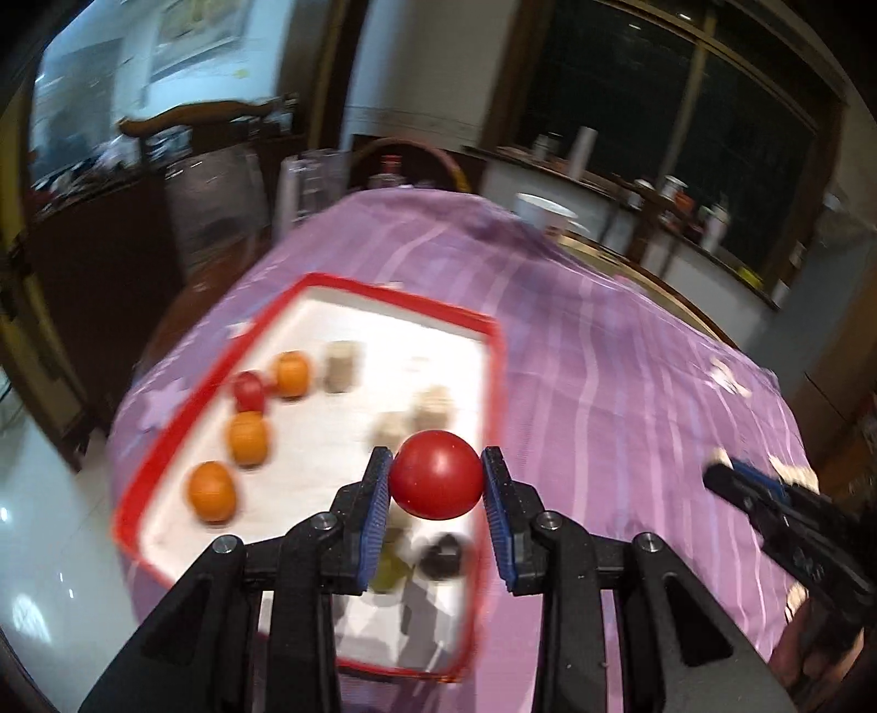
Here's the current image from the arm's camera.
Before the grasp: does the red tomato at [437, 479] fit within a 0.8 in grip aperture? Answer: no
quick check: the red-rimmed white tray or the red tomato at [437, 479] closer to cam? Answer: The closer one is the red tomato.
